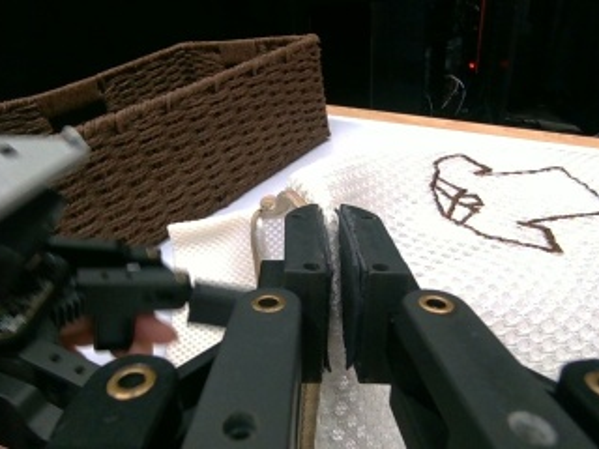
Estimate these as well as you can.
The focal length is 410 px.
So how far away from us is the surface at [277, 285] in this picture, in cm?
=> 8.8 cm.
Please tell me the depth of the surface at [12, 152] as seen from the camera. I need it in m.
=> 0.142 m.
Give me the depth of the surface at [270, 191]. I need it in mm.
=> 424 mm.
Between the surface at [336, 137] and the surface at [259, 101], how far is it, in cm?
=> 13.5 cm.
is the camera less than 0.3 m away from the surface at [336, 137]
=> No.
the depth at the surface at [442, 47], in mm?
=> 1763 mm.
